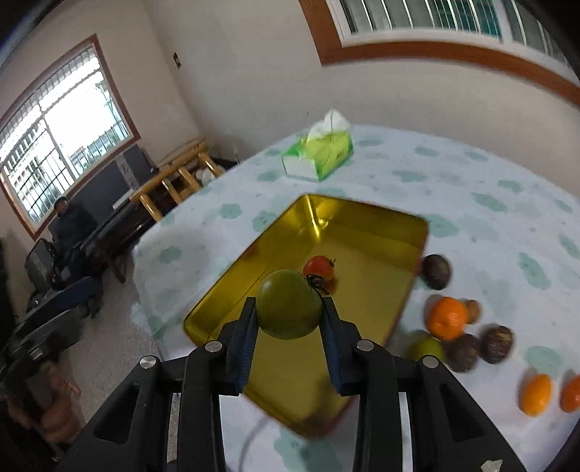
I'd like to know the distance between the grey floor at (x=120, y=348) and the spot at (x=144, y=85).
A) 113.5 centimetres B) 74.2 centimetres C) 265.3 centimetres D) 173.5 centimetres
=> C) 265.3 centimetres
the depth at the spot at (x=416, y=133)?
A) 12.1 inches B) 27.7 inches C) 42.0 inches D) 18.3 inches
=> D) 18.3 inches
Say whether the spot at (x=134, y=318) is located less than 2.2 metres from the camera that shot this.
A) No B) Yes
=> B) Yes
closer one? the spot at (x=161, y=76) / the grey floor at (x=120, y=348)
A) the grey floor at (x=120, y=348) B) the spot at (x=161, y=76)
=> A) the grey floor at (x=120, y=348)
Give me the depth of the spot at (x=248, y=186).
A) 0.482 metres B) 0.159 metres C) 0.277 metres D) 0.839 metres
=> A) 0.482 metres
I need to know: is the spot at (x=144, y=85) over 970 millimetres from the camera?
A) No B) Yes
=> B) Yes
